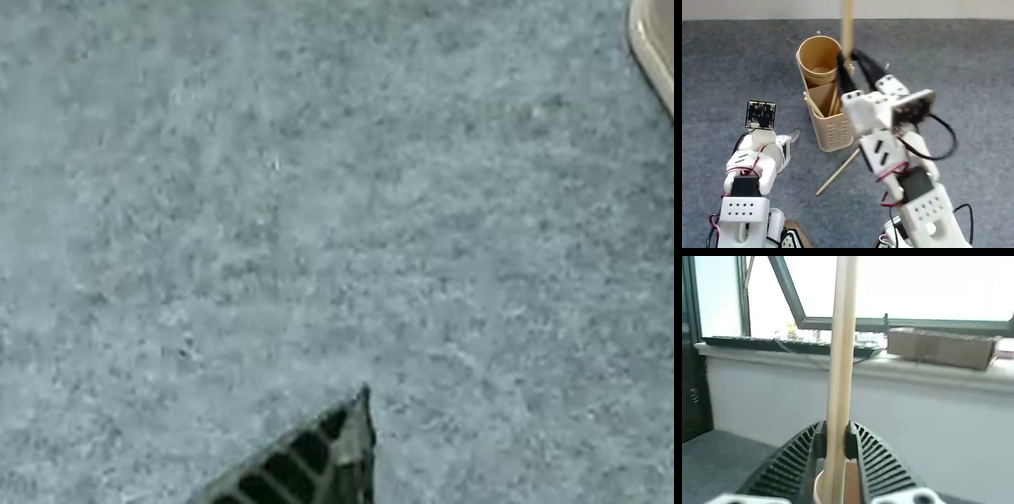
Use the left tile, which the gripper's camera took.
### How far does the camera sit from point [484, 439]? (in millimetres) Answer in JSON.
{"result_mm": 204}

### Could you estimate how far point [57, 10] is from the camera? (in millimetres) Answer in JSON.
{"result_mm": 265}

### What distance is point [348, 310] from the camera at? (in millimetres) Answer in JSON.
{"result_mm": 220}

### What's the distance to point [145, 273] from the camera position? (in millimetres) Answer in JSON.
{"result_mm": 232}

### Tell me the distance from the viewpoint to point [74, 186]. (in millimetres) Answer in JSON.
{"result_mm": 244}

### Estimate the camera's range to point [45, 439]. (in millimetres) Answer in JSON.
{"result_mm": 220}

